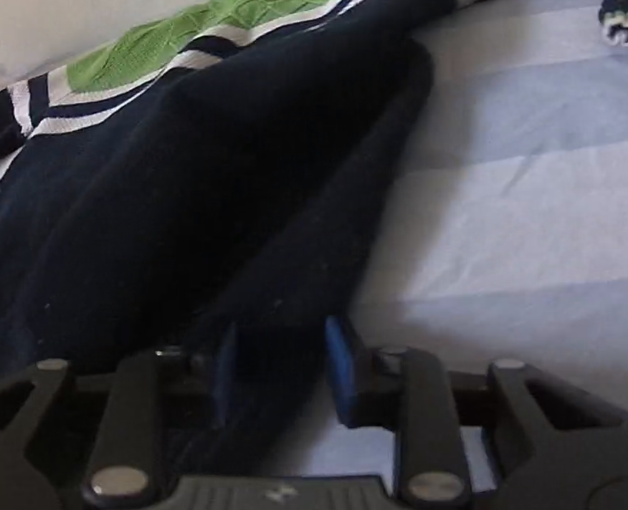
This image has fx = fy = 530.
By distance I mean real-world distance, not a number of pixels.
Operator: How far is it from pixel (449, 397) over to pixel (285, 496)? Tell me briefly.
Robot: The distance separating pixel (449, 397) and pixel (285, 496) is roughly 3.5 cm.
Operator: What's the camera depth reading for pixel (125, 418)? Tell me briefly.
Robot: Pixel (125, 418) appears at a camera distance of 7.2 cm.
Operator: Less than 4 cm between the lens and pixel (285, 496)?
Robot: No
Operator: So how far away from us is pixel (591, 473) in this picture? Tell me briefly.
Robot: Measured from the camera, pixel (591, 473) is 5.9 cm away.
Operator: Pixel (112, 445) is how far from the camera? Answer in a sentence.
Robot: From the viewpoint of this photo, pixel (112, 445) is 6.5 cm away.
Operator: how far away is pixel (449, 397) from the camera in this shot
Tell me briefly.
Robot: The depth of pixel (449, 397) is 8.2 cm.
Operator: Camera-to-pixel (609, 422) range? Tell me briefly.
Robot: Pixel (609, 422) has a depth from the camera of 7.2 cm.
